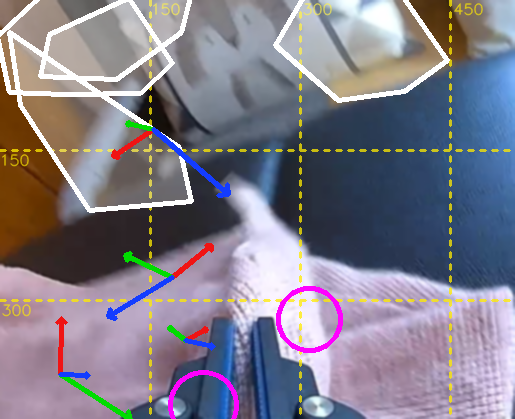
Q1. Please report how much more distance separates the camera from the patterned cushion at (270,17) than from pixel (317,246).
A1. It's 15.1 inches farther away.

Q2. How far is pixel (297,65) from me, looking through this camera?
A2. Close to 26.5 inches.

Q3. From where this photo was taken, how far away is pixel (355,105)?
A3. Close to 12.6 inches.

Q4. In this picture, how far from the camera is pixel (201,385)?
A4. Around 3.5 inches.

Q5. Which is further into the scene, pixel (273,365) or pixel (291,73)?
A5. It would be pixel (291,73).

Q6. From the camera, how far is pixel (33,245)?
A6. I'd estimate 23.0 inches.

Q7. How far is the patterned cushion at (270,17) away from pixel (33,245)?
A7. Approximately 22.2 inches.

